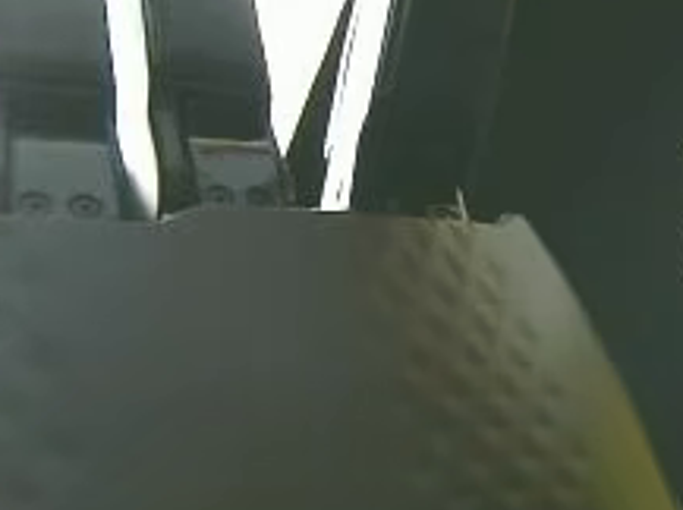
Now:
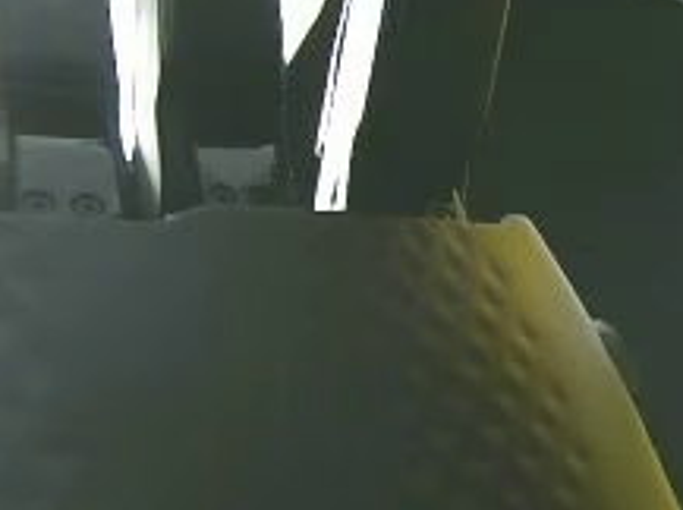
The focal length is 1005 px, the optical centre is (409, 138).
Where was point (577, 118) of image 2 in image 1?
out of view
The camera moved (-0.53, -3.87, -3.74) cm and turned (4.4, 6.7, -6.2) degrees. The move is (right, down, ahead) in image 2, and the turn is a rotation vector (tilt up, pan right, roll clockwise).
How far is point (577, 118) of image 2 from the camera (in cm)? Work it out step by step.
Match in image 1: out of view, so can't triangulate
Estimated depth ≈ 68.0 cm
